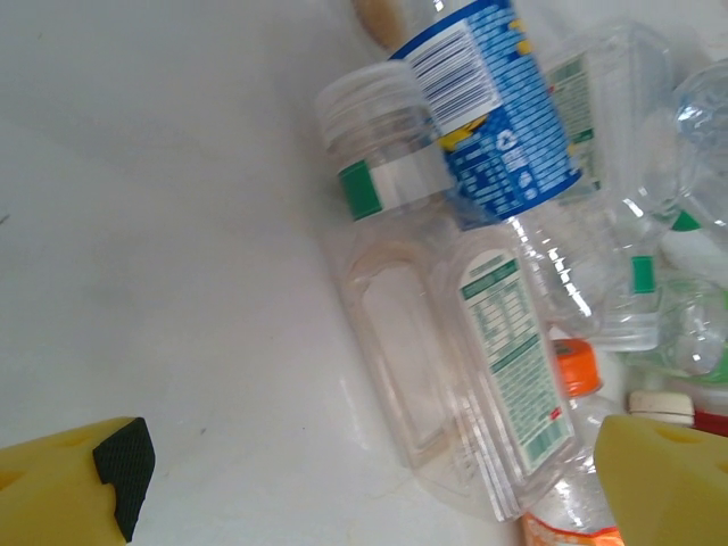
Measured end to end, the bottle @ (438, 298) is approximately 159 mm.
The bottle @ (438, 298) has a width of 71 mm.
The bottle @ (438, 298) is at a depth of 143 mm.
